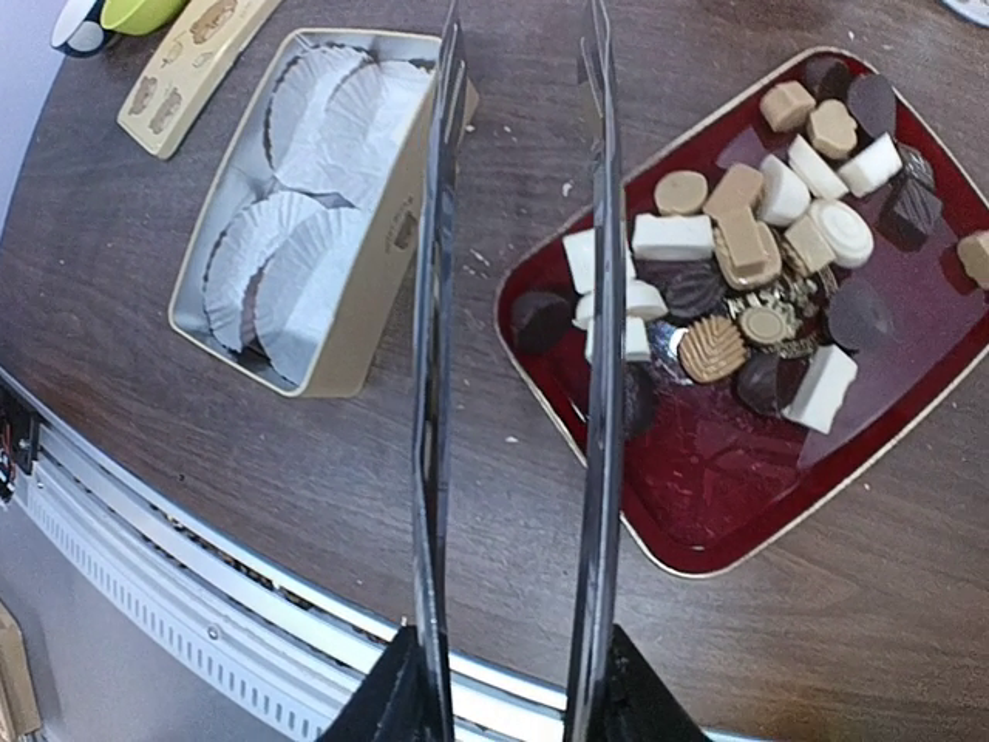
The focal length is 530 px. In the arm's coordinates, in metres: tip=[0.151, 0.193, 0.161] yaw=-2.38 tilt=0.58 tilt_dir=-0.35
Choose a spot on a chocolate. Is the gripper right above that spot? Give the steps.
Chocolate: pixel (912, 212)
Where the gripper would land: (599, 512)
Gap right in the image ≈ 0.161 m
Gap up in the image ≈ 0.131 m
Image right, in the arm's axes = (cos(yaw), sin(yaw)) = (cos(-2.38), sin(-2.38)) = (-0.724, -0.690)
Image up, in the arm's axes = (-sin(yaw), cos(yaw)) = (0.690, -0.724)
Move = gap right × image right + gap up × image up = 0.161 × (-0.724, -0.690) + 0.131 × (0.690, -0.724) = (-0.026, -0.206) m
New position = tip + move = (0.151, 0.193) + (-0.026, -0.206) = (0.125, -0.013) m
Distance to move = √((-0.026)² + (-0.206)²) = 0.208 m
Lined up (within 0.02 m)? 0.208 ≥ 0.02, so no
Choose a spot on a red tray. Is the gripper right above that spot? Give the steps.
Red tray: pixel (722, 478)
Where the gripper would land: (599, 512)
Gap right in the image ≈ 0.058 m
Gap up in the image ≈ 0.015 m
Image right, in the arm's axes = (cos(yaw), sin(yaw)) = (cos(-2.38), sin(-2.38)) = (-0.724, -0.690)
Image up, in the arm's axes = (-sin(yaw), cos(yaw)) = (0.690, -0.724)
Move = gap right × image right + gap up × image up = 0.058 × (-0.724, -0.690) + 0.015 × (0.690, -0.724) = (-0.032, -0.051) m
New position = tip + move = (0.151, 0.193) + (-0.032, -0.051) = (0.119, 0.142) m
Distance to move = √((-0.032)² + (-0.051)²) = 0.060 m
Lined up (within 0.02 m)? 0.060 ≥ 0.02, so no
